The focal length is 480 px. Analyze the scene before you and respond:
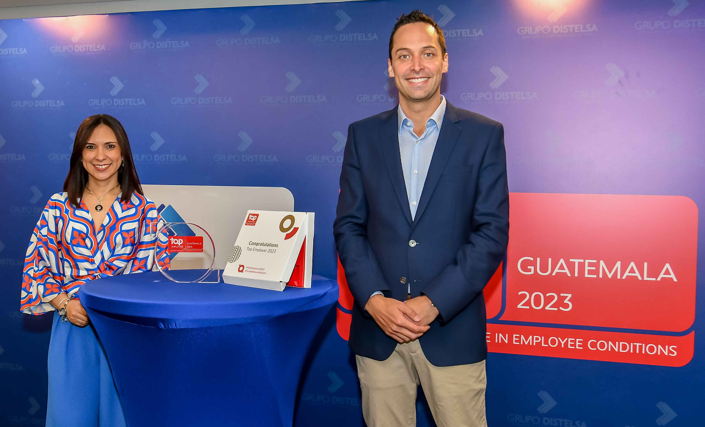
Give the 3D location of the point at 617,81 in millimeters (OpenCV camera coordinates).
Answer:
(1298, -644, 2350)

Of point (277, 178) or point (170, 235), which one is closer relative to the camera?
point (170, 235)

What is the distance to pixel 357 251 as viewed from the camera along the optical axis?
1613mm

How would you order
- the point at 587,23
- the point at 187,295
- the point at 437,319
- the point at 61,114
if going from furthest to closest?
the point at 61,114, the point at 587,23, the point at 437,319, the point at 187,295

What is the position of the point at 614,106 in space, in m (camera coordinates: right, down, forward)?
(1.29, -0.53, 2.36)

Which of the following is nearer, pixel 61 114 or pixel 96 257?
pixel 96 257

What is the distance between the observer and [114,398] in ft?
5.76

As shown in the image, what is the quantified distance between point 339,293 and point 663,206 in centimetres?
165

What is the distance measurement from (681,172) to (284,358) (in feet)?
6.83

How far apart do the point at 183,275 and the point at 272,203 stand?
1.08 meters

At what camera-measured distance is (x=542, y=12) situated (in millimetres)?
2410

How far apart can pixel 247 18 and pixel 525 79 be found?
155cm

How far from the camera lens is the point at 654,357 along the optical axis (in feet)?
7.68

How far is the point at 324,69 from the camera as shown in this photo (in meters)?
2.64

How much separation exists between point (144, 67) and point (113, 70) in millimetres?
201

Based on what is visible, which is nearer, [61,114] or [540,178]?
[540,178]

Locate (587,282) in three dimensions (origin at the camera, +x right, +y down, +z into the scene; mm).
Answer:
(1174, 347, 2402)

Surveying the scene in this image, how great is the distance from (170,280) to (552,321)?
1856 millimetres

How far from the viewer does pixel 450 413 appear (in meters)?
1.62

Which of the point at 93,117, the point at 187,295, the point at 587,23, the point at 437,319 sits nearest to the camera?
the point at 187,295

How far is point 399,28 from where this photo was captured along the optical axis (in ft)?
5.64

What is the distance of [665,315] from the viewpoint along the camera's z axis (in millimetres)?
2320

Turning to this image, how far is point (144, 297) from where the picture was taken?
1.28 meters
